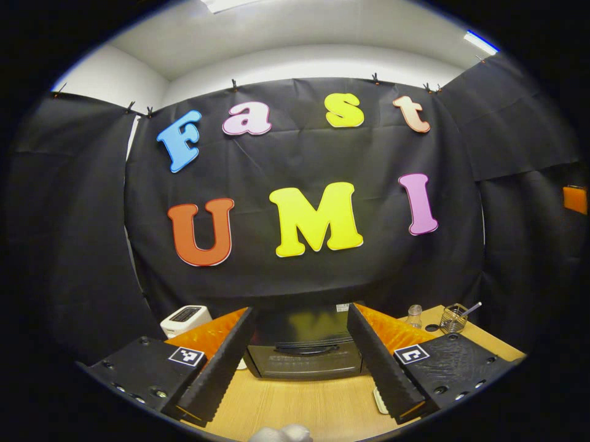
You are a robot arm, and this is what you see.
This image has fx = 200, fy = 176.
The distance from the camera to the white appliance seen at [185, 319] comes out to 49 centimeters.
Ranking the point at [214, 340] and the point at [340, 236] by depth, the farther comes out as the point at [340, 236].
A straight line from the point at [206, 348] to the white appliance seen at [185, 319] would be 59 centimeters long.
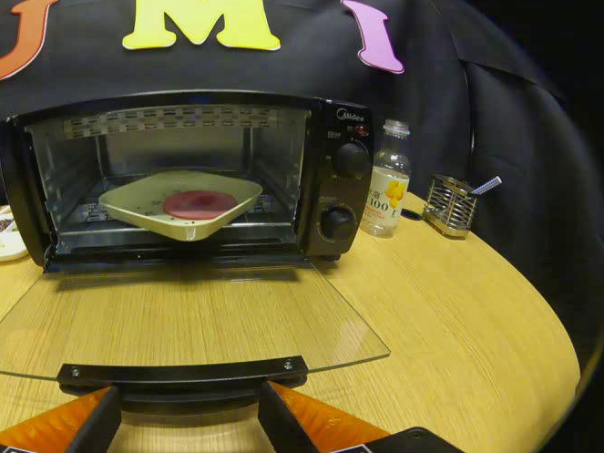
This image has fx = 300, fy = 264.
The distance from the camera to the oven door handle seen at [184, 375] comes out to 12 centimeters.
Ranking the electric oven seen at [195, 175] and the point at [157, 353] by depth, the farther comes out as the electric oven seen at [195, 175].
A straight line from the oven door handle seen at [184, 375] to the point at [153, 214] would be 19 centimeters long.
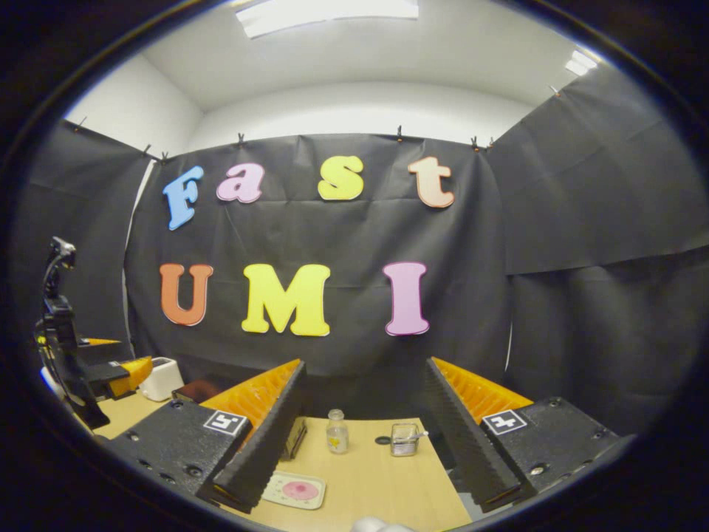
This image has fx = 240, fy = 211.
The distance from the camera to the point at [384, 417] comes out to 72 centimeters.
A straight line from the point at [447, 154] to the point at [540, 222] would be 60 centimeters long.
